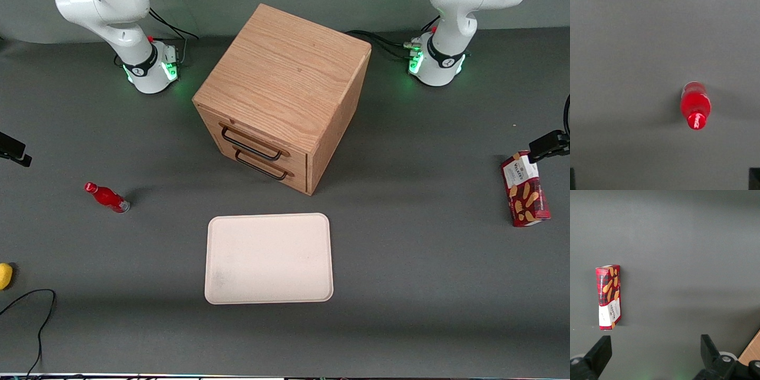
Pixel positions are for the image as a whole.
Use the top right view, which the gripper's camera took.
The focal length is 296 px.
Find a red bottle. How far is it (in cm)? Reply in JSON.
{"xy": [696, 106], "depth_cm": 46.1}
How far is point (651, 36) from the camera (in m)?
0.597
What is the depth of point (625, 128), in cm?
62.7
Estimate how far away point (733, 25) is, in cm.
59.0
